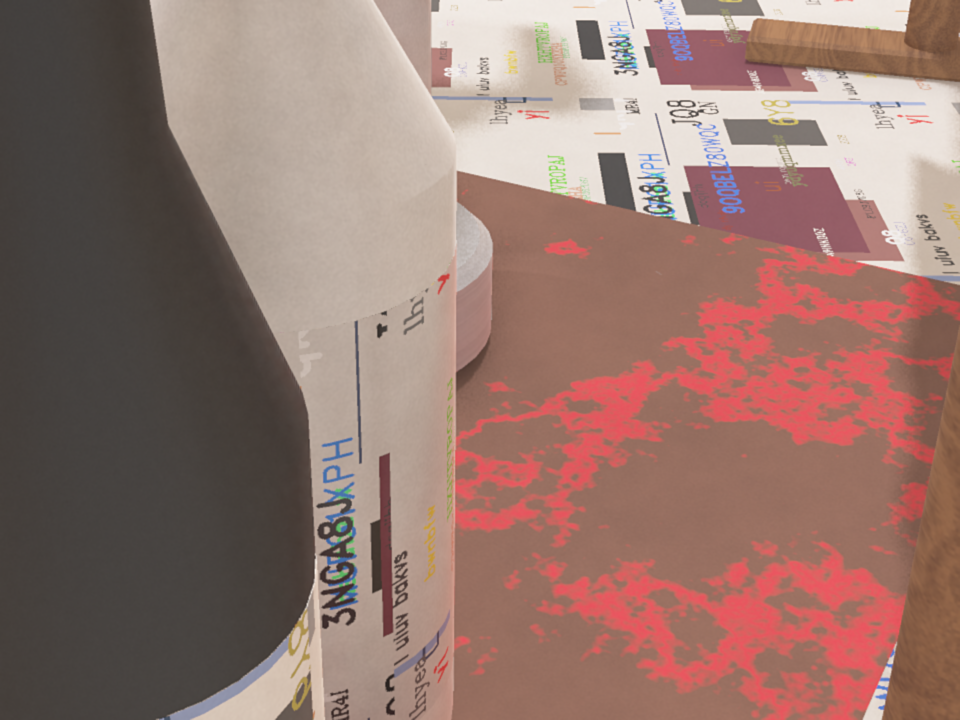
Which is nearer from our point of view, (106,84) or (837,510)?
(106,84)

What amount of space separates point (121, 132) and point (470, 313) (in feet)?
0.98

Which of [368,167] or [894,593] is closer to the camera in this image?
[368,167]

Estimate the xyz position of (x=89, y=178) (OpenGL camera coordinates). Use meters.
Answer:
(-0.041, 0.019, -0.164)

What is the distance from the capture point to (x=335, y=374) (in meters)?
0.27

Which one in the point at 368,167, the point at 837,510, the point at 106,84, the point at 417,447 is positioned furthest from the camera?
the point at 837,510

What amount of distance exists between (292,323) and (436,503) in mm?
59

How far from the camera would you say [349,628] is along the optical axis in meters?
0.30

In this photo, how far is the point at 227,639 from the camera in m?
0.18

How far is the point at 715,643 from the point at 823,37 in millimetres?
406

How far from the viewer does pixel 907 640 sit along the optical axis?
0.25 m

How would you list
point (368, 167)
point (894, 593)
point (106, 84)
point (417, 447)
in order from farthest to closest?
point (894, 593) > point (417, 447) > point (368, 167) > point (106, 84)

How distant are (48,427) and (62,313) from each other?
1.2 centimetres

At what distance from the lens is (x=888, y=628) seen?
0.37m

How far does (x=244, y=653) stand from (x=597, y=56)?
1.827 ft

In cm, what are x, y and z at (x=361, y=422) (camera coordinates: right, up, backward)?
(-2.1, -1.1, -27.6)

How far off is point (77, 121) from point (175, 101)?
0.09 m

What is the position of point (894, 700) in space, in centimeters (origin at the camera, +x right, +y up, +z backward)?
(6.9, -5.7, -26.1)

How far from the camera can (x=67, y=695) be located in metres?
0.18

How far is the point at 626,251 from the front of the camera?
543mm

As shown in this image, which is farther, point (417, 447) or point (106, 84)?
point (417, 447)

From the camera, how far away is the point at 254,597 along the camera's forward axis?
187 mm

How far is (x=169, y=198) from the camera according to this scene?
17.2 cm
